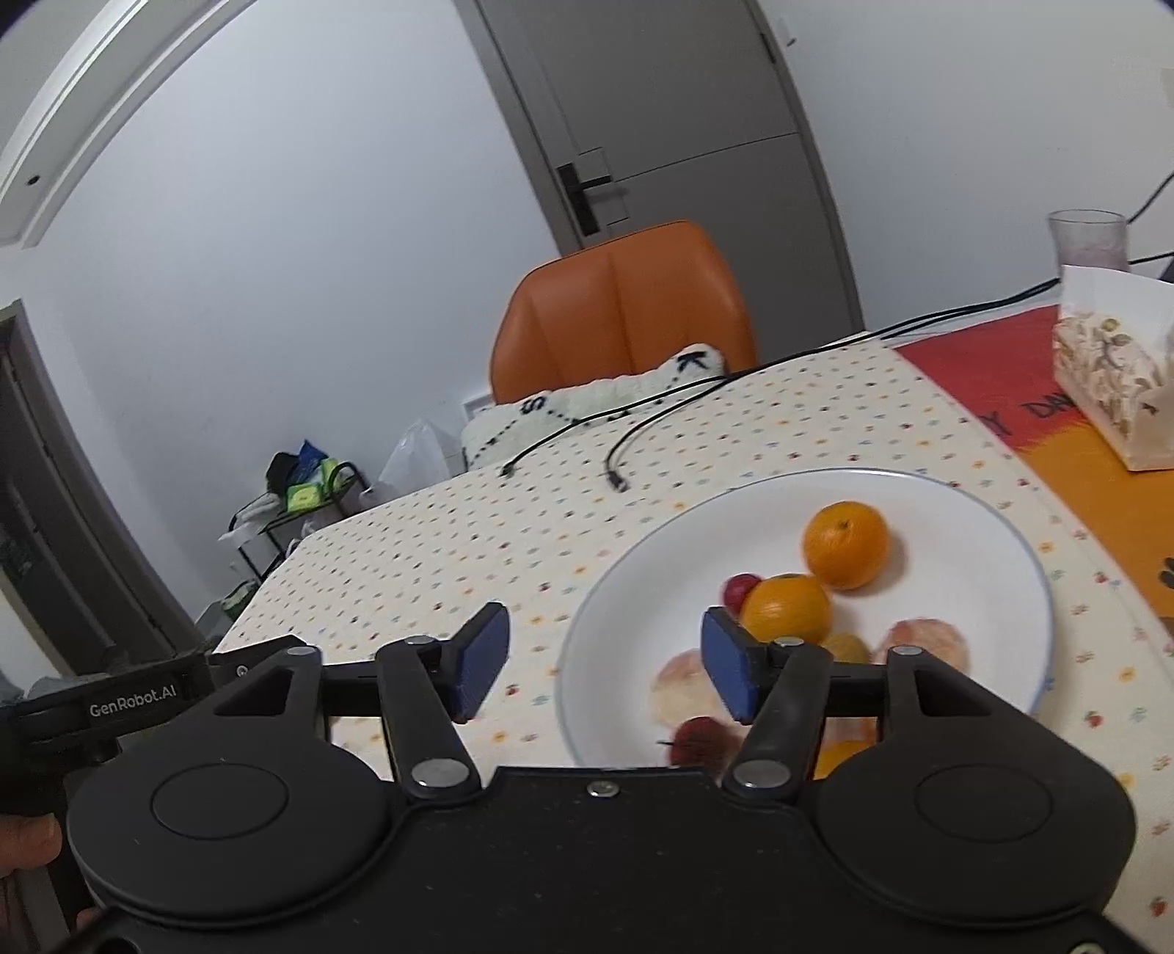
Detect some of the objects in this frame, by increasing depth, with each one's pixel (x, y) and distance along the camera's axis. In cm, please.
dark red fruit: [704, 743]; 17.9 cm
pale pink round fruit: [938, 637]; 17.9 cm
white plate: [954, 559]; 20.7 cm
orange fruit: [788, 605]; 20.9 cm
pale pink round fruit: [682, 690]; 21.2 cm
orange fruit: [845, 544]; 23.0 cm
dark red fruit: [736, 590]; 24.4 cm
black cable: [614, 478]; 43.7 cm
orange leather chair: [626, 304]; 88.4 cm
white patterned pillow: [498, 433]; 88.8 cm
gray door: [642, 114]; 135.8 cm
white plastic bag: [417, 461]; 164.0 cm

